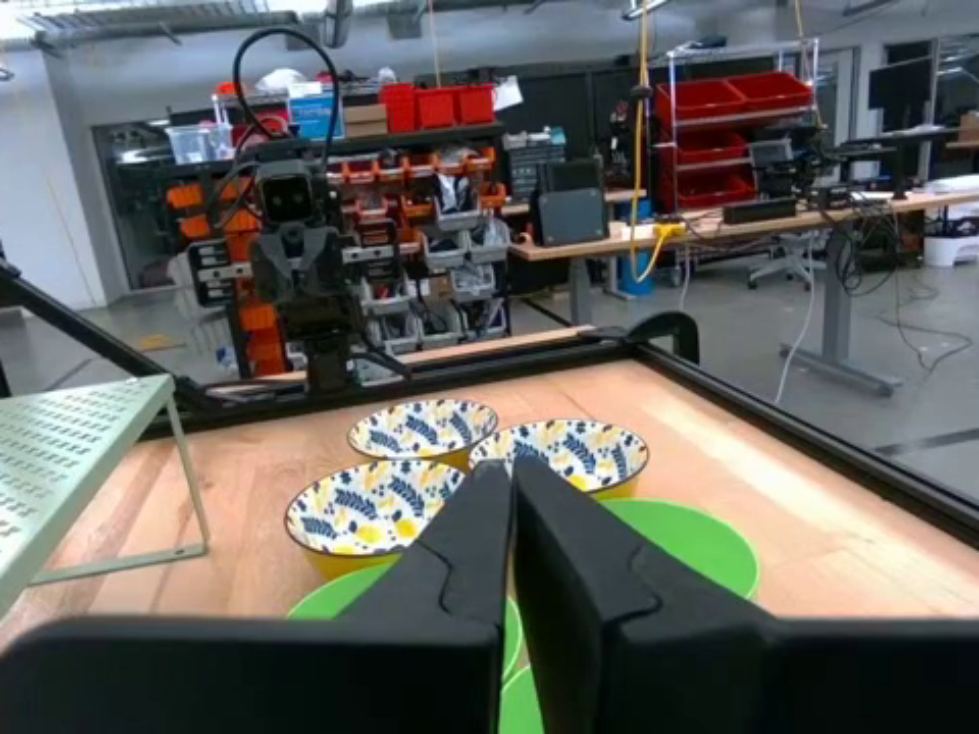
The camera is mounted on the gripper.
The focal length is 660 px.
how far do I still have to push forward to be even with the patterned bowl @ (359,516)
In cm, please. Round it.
31 cm
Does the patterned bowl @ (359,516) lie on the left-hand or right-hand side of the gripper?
left
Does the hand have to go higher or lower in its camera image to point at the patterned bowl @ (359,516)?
down
